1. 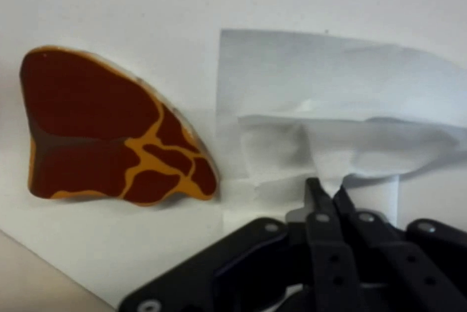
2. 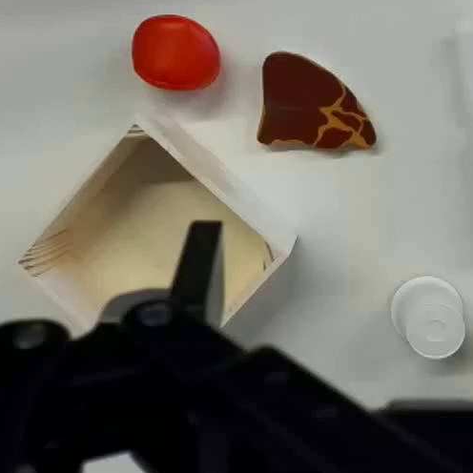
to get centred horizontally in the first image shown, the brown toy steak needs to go right.
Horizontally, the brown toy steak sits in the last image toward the right.
